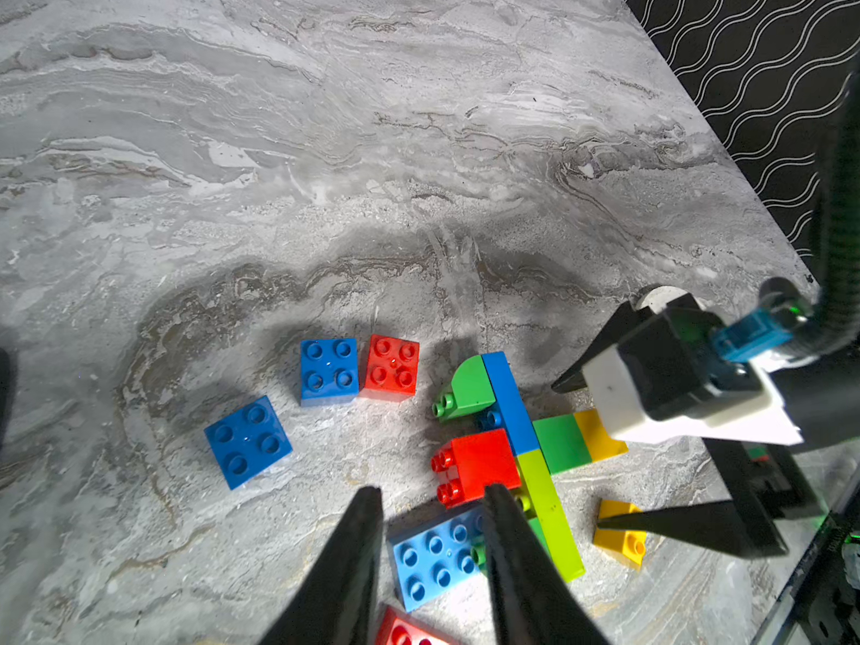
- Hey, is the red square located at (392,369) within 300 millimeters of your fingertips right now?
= Yes
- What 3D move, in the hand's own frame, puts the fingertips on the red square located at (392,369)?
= Left: 27 millimeters, down: 47 millimeters, forward: 120 millimeters
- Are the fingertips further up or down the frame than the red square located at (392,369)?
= Down
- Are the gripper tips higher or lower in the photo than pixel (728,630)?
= Higher
